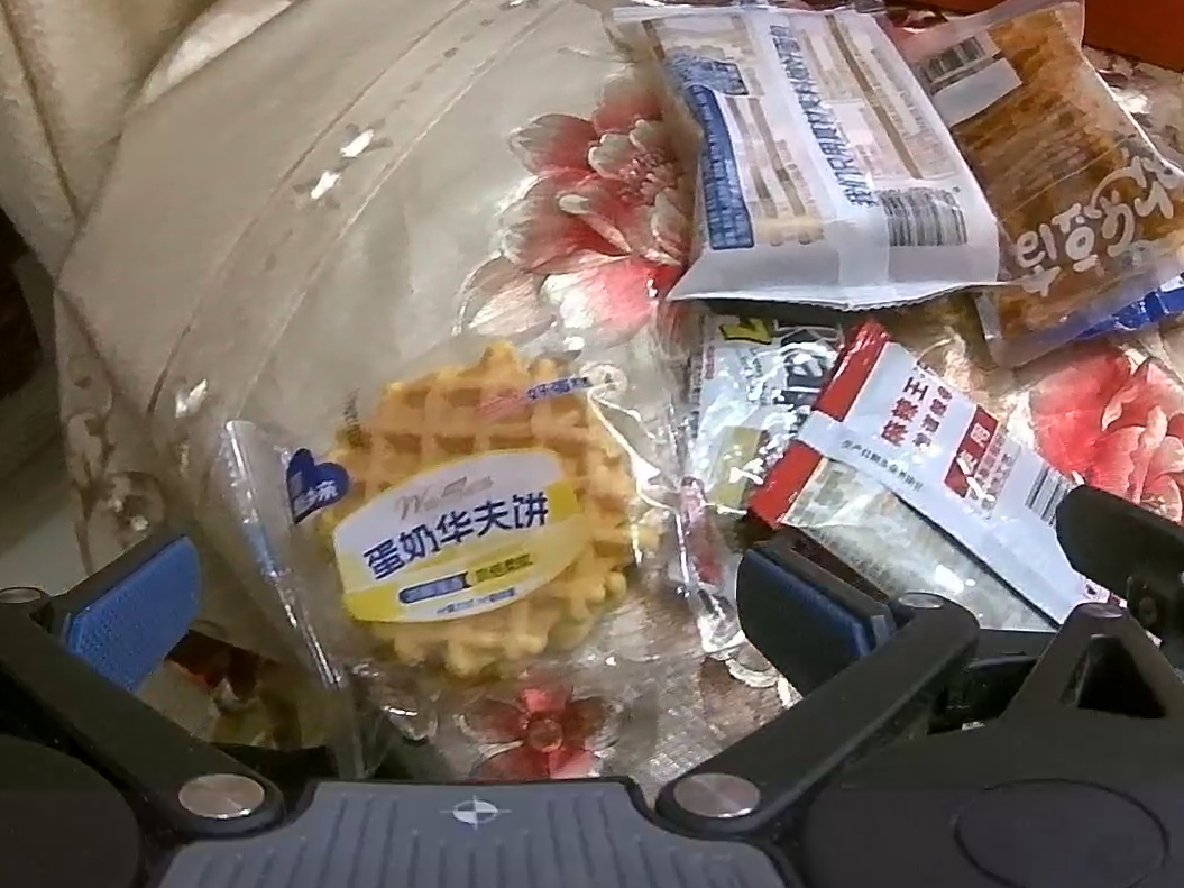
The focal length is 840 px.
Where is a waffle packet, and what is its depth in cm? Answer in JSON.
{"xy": [477, 529], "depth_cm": 18.4}
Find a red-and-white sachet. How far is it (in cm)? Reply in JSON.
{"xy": [915, 484], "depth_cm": 17.8}
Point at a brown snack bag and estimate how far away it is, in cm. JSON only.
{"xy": [1072, 170], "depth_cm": 19.0}
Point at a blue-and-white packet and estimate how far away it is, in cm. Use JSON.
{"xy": [814, 158], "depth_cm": 21.5}
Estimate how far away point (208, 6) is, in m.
0.344
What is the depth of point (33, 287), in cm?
38.6
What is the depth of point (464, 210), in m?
0.255
